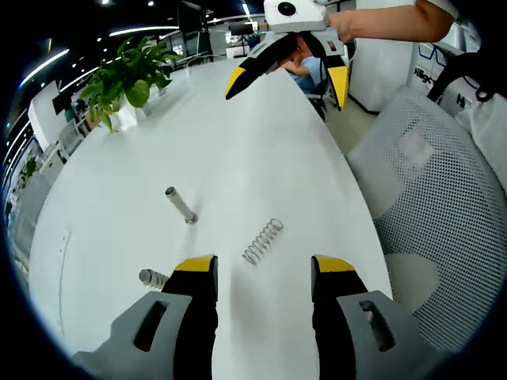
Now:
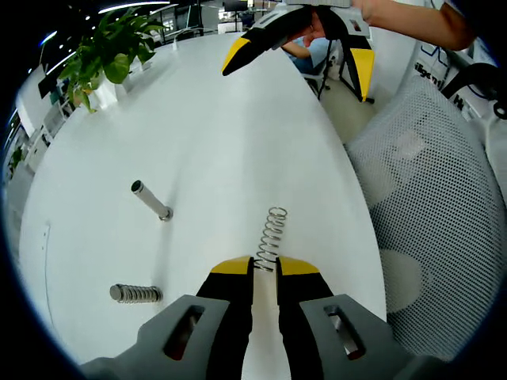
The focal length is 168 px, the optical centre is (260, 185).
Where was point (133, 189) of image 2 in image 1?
[167, 193]
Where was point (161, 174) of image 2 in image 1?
[185, 186]
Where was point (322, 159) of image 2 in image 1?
[324, 169]
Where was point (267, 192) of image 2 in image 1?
[278, 198]
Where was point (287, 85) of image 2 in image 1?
[293, 106]
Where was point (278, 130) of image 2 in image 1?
[286, 147]
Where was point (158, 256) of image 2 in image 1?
[183, 253]
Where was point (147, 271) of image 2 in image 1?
[172, 267]
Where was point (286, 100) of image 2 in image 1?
[292, 121]
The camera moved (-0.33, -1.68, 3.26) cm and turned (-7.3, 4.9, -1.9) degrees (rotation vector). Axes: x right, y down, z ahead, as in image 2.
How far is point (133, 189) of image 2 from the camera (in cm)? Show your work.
In image 1: (167, 193)
Lens distortion: too large to triangulate
Depth ≈ 10.5 cm
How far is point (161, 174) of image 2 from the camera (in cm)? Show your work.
In image 1: (185, 186)
Lens distortion: too large to triangulate
Depth ≈ 18.3 cm
